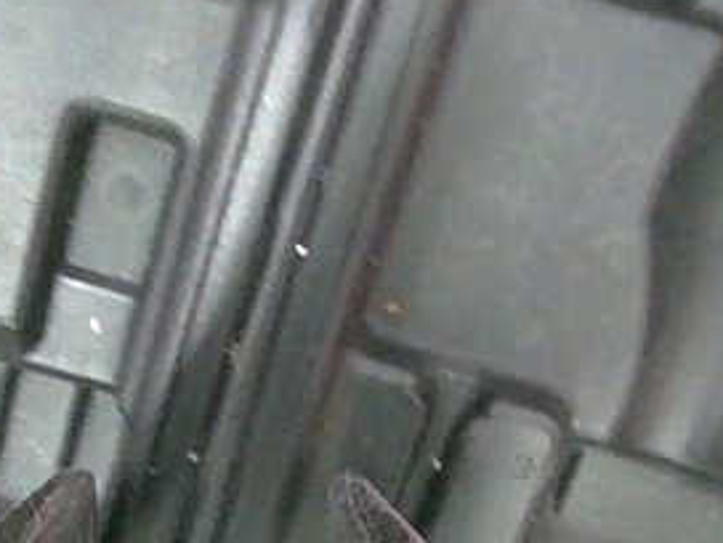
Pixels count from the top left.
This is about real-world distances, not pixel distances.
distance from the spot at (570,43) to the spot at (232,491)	7.9 centimetres
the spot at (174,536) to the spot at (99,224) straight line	4.7 centimetres
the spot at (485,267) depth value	15.3 centimetres
